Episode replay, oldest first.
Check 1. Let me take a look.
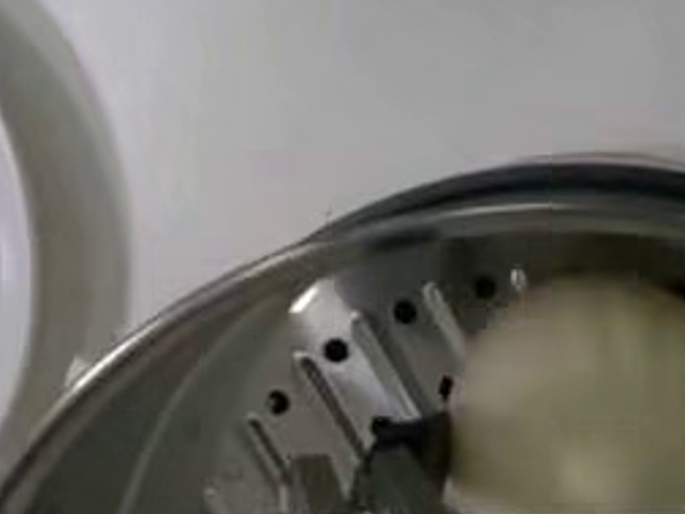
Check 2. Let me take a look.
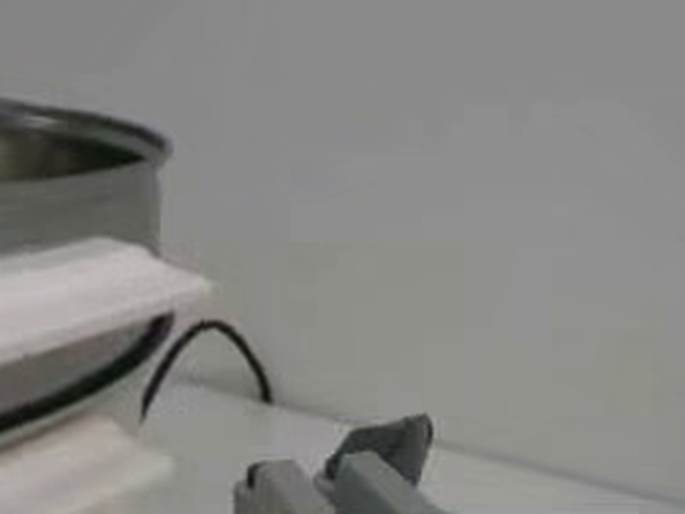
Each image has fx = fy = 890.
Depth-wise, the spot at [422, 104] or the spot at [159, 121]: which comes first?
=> the spot at [422, 104]
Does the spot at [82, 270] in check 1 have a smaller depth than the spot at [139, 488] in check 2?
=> no
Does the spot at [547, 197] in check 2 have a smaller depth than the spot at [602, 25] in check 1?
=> no
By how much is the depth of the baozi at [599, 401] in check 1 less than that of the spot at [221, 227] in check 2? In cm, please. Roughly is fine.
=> 47 cm
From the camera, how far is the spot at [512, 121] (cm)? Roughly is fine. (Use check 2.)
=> 55 cm
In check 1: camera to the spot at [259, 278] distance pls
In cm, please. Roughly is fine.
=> 22 cm
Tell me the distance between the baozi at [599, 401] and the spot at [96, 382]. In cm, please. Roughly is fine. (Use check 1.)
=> 11 cm
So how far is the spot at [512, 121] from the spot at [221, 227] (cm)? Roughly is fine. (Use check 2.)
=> 24 cm
